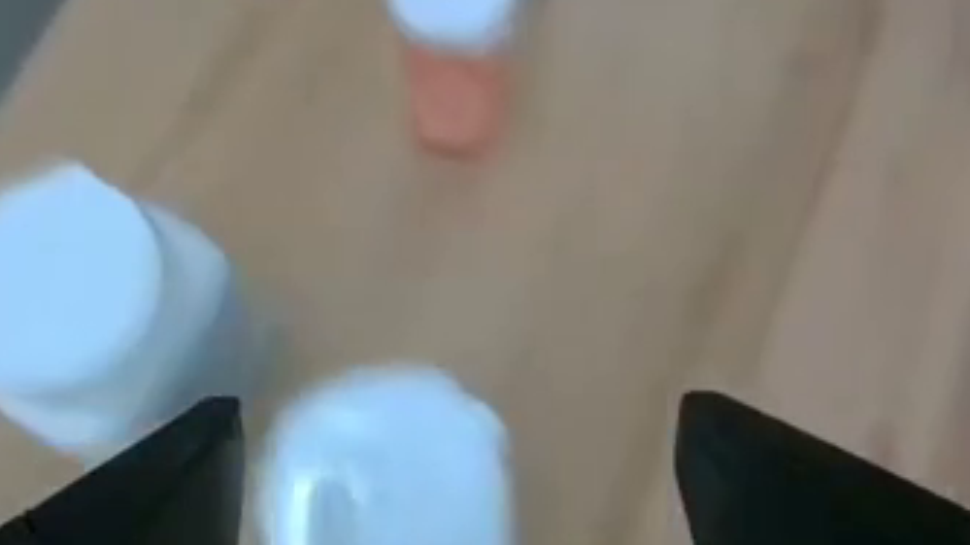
How far from the tips of my gripper is the white cap seen at (59, 304)?
Around 7.8 cm
